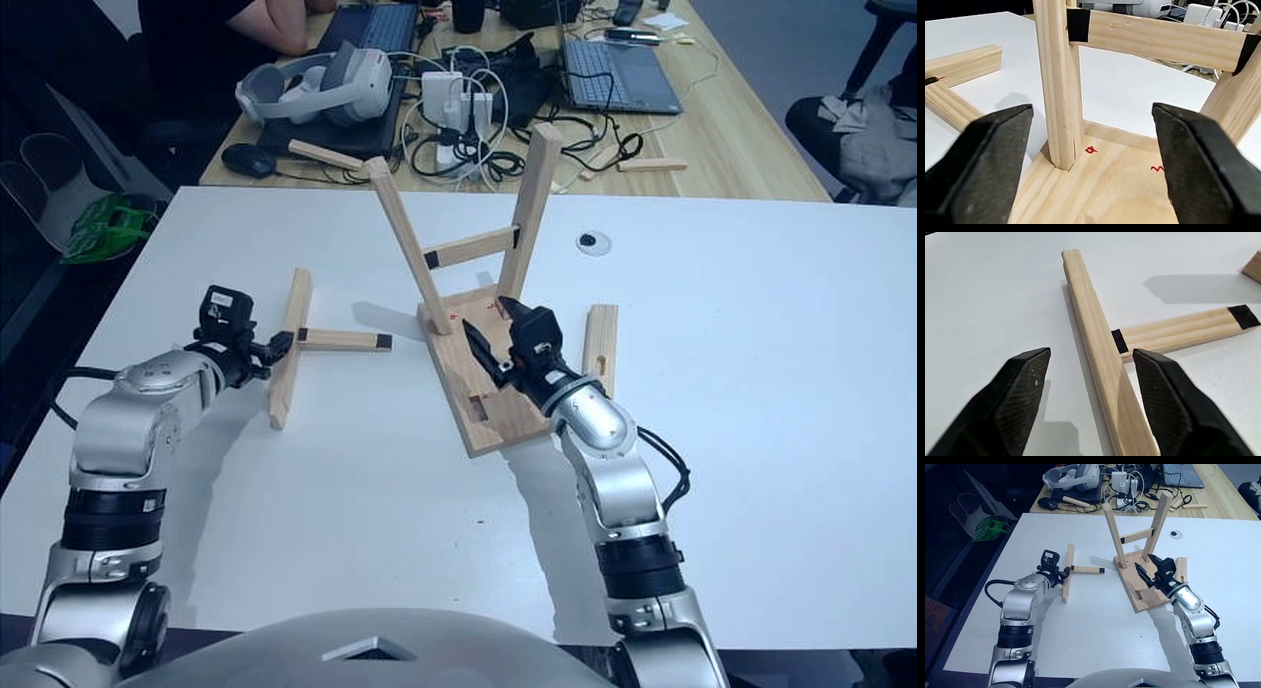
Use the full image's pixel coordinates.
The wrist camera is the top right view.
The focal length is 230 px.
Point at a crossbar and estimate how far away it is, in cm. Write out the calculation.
Pixel: (1161, 39)
Opposite edges: (1067, 25), (1251, 56)
Size in pixels = √((1251 - 1067)² + (56 - 25)²) = 187 px
Physical size ≈ 11.4 cm
Distance from the camera = focal length · physical size / size in pixels = 230 · 11.4 / 187 = 14.0 cm
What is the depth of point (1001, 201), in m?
0.071
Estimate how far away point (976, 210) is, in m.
0.058
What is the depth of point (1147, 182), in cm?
17.7
